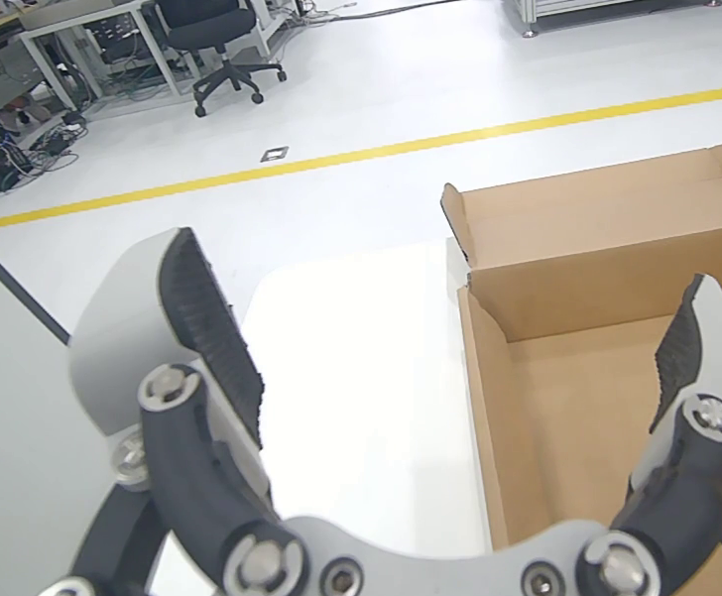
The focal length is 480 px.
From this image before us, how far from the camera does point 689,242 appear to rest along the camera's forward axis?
30.7 cm

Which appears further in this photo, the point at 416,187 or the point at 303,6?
the point at 303,6

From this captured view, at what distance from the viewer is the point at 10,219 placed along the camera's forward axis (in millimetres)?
2592

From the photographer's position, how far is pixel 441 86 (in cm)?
238.6

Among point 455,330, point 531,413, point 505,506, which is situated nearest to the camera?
point 505,506

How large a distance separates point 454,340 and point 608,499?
0.558ft

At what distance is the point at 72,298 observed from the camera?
6.264 ft

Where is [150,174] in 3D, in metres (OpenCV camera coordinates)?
(-1.063, -0.631, 2.528)

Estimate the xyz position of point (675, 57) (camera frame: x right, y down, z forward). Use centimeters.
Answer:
(153.3, -118.0, 199.7)

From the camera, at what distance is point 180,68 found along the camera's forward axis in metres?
3.54

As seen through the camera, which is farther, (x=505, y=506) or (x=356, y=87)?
(x=356, y=87)

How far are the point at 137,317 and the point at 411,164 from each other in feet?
6.31

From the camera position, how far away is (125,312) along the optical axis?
0.323 feet

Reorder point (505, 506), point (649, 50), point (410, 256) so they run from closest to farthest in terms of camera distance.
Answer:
1. point (505, 506)
2. point (410, 256)
3. point (649, 50)

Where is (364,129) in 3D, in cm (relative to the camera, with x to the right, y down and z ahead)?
(1.3, -81.1, 225.3)

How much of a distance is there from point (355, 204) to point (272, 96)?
143.3 cm

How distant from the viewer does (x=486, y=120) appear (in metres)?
2.03

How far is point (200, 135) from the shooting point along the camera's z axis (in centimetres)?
271.2

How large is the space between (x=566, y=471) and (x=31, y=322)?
565 millimetres

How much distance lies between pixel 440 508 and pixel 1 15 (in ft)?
14.34

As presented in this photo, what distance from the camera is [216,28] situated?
2.69 meters

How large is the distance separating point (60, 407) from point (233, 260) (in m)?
1.24
